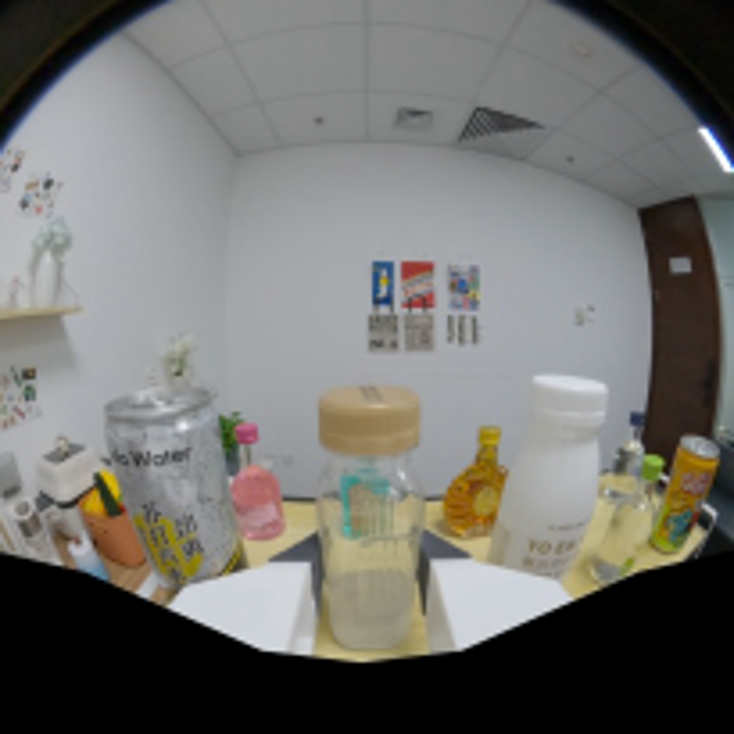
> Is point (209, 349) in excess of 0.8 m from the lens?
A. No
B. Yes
B. Yes
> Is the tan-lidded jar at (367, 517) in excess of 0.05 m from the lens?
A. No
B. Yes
B. Yes
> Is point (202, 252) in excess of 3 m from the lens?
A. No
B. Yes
A. No
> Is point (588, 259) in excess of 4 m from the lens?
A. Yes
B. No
B. No
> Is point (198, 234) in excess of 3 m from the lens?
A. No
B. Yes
A. No
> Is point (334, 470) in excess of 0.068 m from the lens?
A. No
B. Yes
B. Yes
